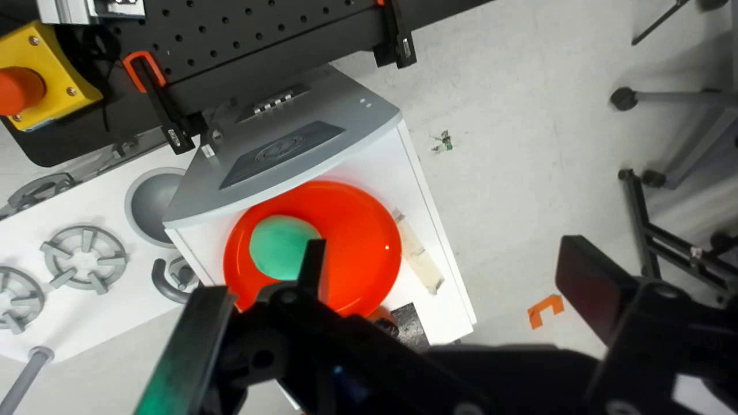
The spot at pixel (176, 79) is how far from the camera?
45 centimetres
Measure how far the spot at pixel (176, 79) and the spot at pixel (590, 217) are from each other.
150 centimetres
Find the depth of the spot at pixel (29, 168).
109 centimetres
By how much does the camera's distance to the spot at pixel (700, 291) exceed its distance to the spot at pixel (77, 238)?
102 centimetres
